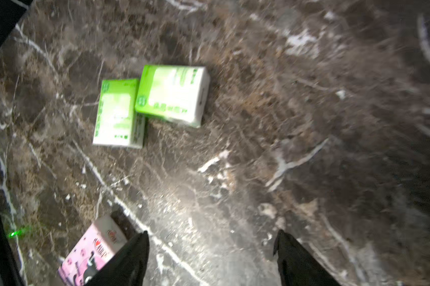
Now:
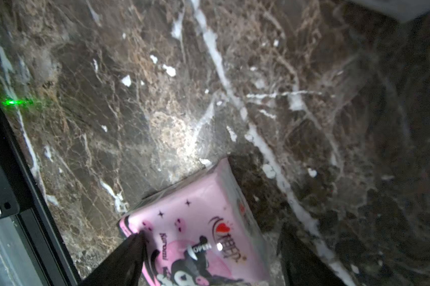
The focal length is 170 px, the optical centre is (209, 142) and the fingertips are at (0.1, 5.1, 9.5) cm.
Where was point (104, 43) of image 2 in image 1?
[58, 184]
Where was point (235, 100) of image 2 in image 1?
[107, 188]
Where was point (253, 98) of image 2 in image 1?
[113, 185]
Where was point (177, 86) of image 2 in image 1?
[87, 191]
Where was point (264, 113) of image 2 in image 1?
[118, 189]
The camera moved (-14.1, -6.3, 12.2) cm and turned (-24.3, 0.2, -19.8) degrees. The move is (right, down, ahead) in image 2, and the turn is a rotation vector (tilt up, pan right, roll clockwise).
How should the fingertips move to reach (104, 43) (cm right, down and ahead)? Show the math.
Same point in image 1: (58, 184)
Lens distortion: small
With the camera's turn undone = (58, 184) rotated by (24.3, -0.2, 19.8) degrees = (56, 55)
Shift in x = 56 - 104 = -48 px
Pixels from centre = 56 - 209 = -153 px
Depth = (focal length * move right - pixels from centre * move ahead) / shift = (170 * (-14.1) - (-153) * 12.2) / (-48) = (-2397 - (-1866.6)) / (-48) = -530.4 / (-48) = 11.0 cm
Right of the camera ≈ -6.9 cm
Down from the camera ≈ -6.0 cm
Offset = (right, down, depth) - fingertips = (-6.9, -6.0, 11.0) - (0.1, 5.1, 9.5) = (-7.0, -11.1, 1.5) cm
Would closing now pinch that exact spot? no
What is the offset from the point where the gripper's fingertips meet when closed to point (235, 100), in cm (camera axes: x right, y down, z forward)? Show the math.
Same point in image 1: (107, 188)
Lens distortion: small
With the camera's turn undone = (107, 188) rotated by (24.3, -0.2, 19.8) degrees = (107, 78)
Shift in x = 107 - 235 = -128 px
Pixels from centre = 107 - 209 = -102 px
Depth = (focal length * move right - pixels from centre * move ahead) / shift = (170 * (-14.1) - (-102) * 12.2) / (-128) = (-2397 - (-1244.4)) / (-128) = -1152.6 / (-128) = 9.0 cm
Right of the camera ≈ 1.3 cm
Down from the camera ≈ -2.1 cm
Offset = (right, down, depth) - fingertips = (1.3, -2.1, 9.0) - (0.1, 5.1, 9.5) = (1.2, -7.2, -0.5) cm
Would closing now pinch that exact spot? no
